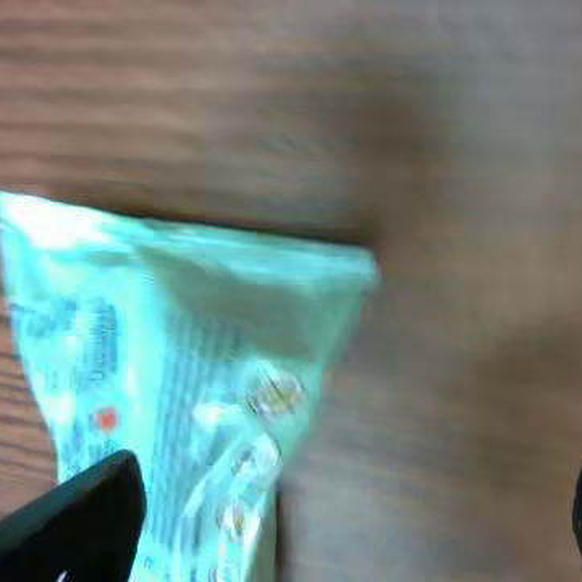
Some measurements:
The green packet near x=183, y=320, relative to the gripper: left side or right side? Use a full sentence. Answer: Measured against the claw, the green packet near x=183, y=320 lies left.
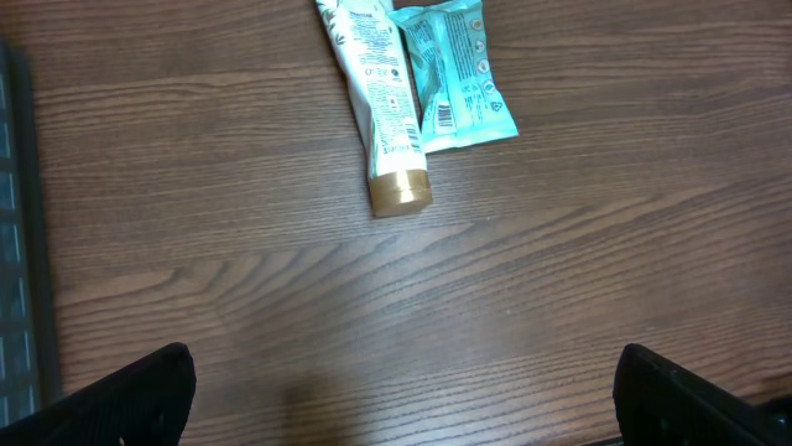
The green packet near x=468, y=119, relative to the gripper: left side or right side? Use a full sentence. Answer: Measured against the claw, the green packet near x=468, y=119 lies right.
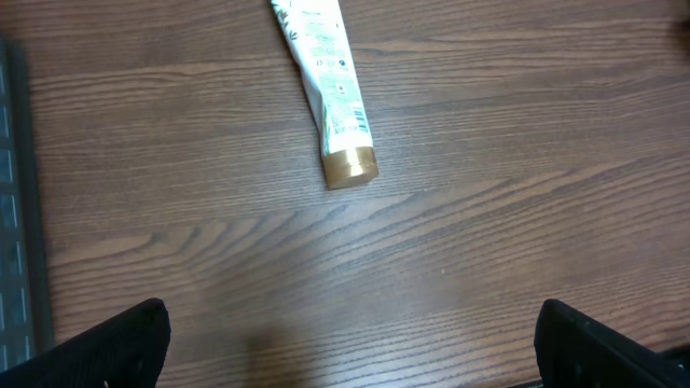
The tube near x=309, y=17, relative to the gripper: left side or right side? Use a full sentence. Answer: Measured against the claw, the tube near x=309, y=17 lies left.
